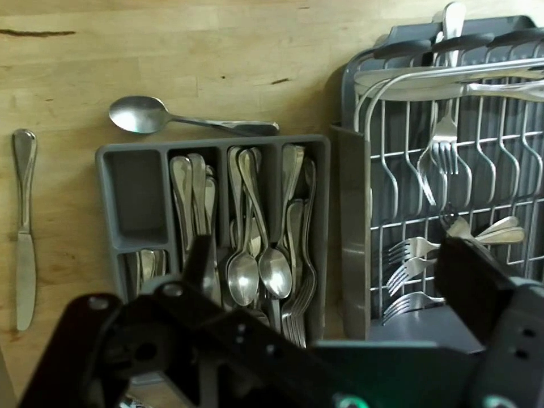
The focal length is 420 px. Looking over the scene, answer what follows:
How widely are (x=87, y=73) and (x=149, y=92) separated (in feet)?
0.216

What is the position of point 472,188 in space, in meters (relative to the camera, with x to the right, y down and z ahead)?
(0.255, -0.020, 0.549)

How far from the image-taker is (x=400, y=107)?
0.488m

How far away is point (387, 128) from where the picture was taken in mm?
492

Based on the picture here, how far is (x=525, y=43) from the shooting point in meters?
0.500

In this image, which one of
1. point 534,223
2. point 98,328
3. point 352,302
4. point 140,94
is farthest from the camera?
point 534,223

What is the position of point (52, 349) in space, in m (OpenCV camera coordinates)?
(-0.048, 0.032, 0.088)

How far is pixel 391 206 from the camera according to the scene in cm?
52.6

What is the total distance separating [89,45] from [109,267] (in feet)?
0.846

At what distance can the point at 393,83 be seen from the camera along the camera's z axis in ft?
1.497

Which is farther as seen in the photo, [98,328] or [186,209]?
[186,209]

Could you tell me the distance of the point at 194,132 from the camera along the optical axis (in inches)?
18.74

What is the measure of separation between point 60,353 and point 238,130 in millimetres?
417

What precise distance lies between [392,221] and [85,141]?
0.378 m

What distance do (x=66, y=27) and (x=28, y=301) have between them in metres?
0.321

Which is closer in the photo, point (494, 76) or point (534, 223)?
point (494, 76)

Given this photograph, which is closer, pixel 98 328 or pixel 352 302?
pixel 98 328

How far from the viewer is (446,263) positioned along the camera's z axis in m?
0.156

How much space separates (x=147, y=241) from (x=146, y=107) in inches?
5.99

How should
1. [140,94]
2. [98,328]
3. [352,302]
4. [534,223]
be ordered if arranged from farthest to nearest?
1. [534,223]
2. [352,302]
3. [140,94]
4. [98,328]

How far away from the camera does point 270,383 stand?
0.076 meters

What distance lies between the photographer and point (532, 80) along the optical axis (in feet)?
1.664

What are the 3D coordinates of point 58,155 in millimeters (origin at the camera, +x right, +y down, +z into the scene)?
(-239, -54, 450)
